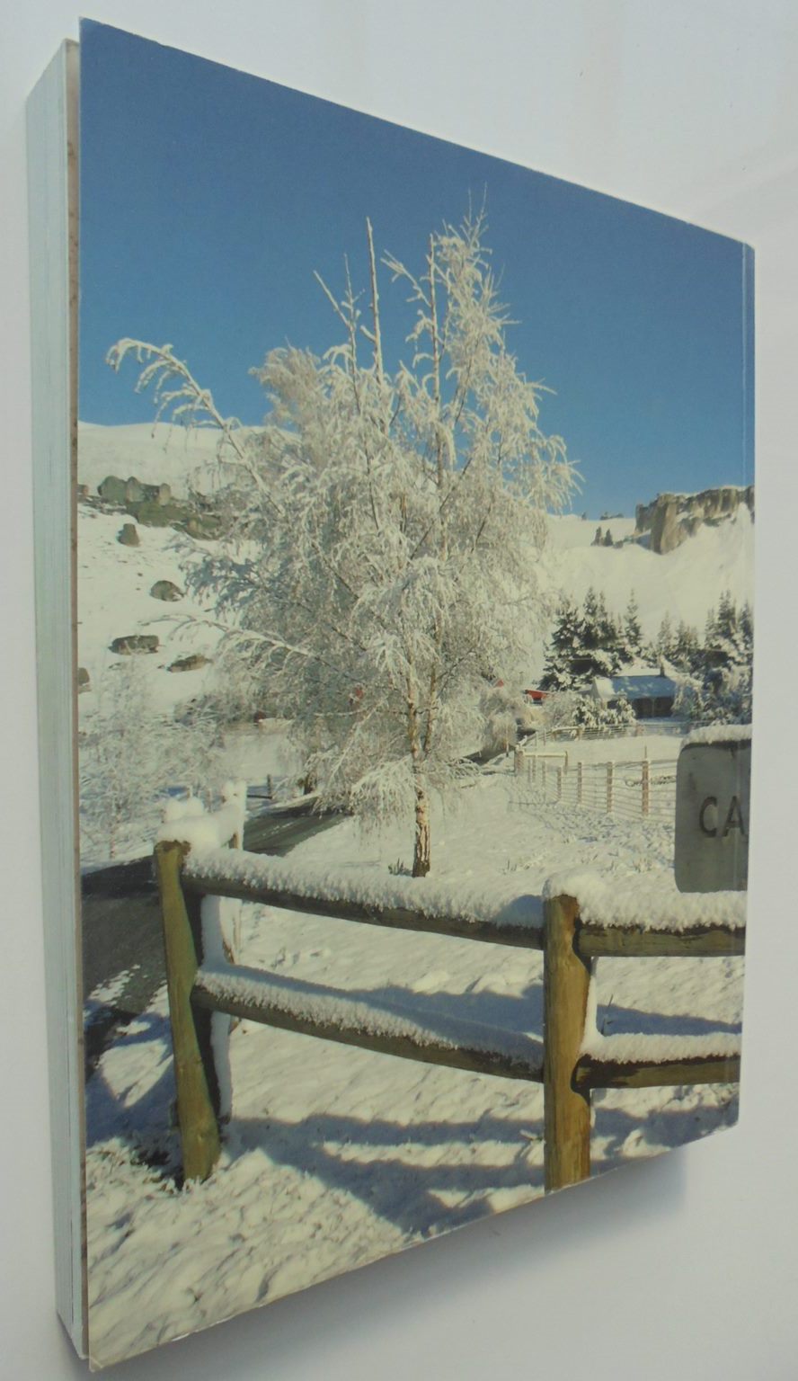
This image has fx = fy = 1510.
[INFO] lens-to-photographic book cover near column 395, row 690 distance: 31.1 cm
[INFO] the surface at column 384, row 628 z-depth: 31.0 cm
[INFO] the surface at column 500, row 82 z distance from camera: 33.9 cm
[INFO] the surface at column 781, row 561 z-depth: 39.5 cm
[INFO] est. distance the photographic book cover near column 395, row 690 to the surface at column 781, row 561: 13.5 cm
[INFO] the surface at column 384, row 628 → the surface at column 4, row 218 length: 10.6 cm
